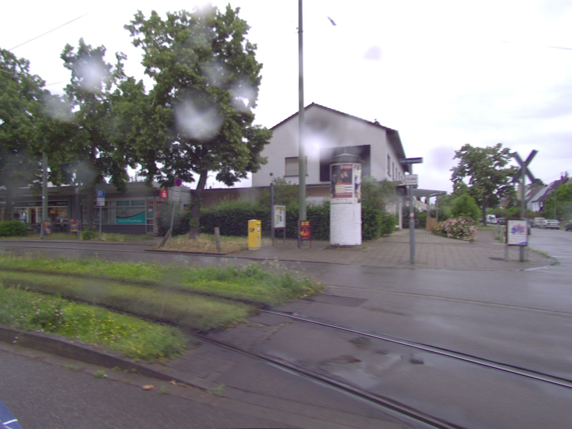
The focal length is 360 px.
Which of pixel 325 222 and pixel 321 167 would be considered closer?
pixel 325 222

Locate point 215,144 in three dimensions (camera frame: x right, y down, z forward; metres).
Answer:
(-3.42, -3.29, 17.05)

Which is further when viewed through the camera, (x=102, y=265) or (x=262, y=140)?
(x=262, y=140)

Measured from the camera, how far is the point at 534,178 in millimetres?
13734

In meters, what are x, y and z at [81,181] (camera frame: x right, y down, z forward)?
(-12.03, -1.86, 20.29)

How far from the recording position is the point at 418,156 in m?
12.2

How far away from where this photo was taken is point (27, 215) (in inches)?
1284

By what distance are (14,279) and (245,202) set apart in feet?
58.1

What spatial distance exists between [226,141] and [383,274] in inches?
409

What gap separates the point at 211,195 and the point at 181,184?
12.1 metres

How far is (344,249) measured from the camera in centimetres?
1564

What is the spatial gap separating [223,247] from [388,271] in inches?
332

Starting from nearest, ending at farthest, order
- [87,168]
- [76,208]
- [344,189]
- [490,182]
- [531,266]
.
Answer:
[531,266] < [344,189] < [87,168] < [76,208] < [490,182]

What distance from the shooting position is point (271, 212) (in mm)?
19327

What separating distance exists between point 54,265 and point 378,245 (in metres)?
13.9

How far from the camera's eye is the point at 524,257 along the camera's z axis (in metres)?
13.7

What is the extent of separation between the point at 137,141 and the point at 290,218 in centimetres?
952

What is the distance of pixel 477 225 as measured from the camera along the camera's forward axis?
23.7 metres

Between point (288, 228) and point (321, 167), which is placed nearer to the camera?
point (288, 228)

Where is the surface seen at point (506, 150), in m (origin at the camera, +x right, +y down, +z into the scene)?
(31.24, -8.81, 52.65)

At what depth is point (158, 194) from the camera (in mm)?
26609

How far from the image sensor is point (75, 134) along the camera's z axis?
19455 mm

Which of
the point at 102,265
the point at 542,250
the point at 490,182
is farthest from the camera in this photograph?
the point at 490,182
